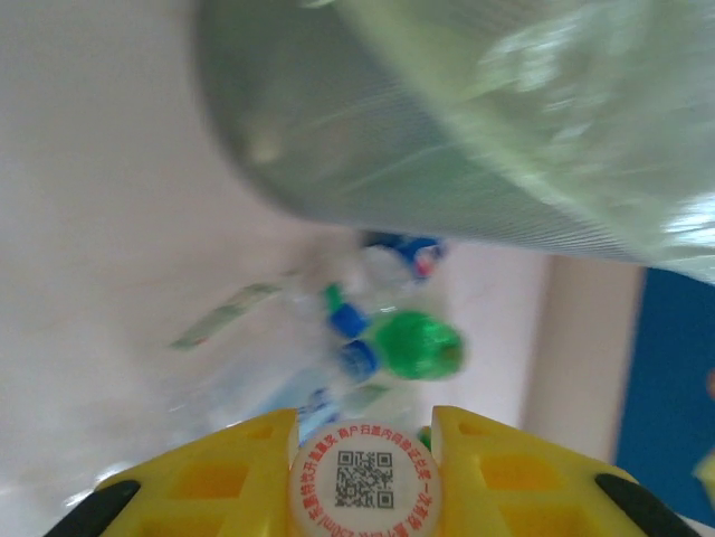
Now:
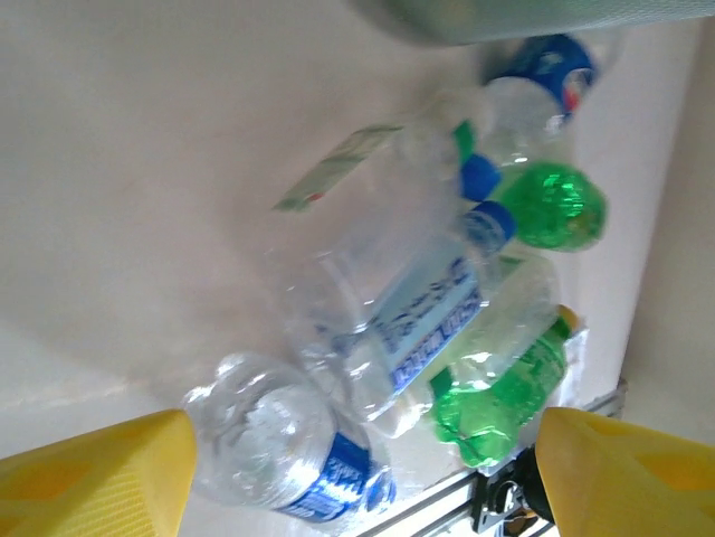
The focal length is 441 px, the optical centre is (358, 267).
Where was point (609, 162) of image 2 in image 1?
[481, 304]
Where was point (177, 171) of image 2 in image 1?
[97, 312]
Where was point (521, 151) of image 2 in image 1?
[386, 302]
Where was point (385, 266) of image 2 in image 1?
[252, 395]
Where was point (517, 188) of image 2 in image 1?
[385, 330]
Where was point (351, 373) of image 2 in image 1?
hidden
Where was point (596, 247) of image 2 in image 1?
[473, 375]
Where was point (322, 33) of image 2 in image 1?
[229, 214]
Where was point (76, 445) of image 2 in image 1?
on the gripper
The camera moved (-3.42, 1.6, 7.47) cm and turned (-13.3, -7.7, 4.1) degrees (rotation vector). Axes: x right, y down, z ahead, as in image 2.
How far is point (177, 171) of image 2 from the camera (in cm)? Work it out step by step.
Same point in image 1: (97, 312)
Lens distortion: small
Corrected for the turn = (97, 312) rotated by (13.3, 7.7, -4.1) degrees = (172, 225)
Shift in y = 225 - 171 = 54 px
Pixels from centre = 225 - 267 = -42 px
Depth = (focal length * move down - pixels from centre * move ahead) / shift = (441 * 1.6 - (-42) * 7.47) / 54 = (705.6 - (-313.74)) / 54 = 1019.34 / 54 = 18.9 cm
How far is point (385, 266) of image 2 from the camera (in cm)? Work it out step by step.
Same point in image 1: (252, 395)
Lens distortion: small
Corrected for the turn = (252, 395) rotated by (13.3, 7.7, -4.1) degrees = (321, 292)
Shift in x = 321 - 385 = -64 px
Pixels from centre = 321 - 358 = -37 px
Depth = (focal length * move right - pixels from centre * move ahead) / shift = (441 * (-3.42) - (-37) * 7.47) / (-64) = (-1508.22 - (-276.39)) / (-64) = -1231.83 / (-64) = 19.2 cm
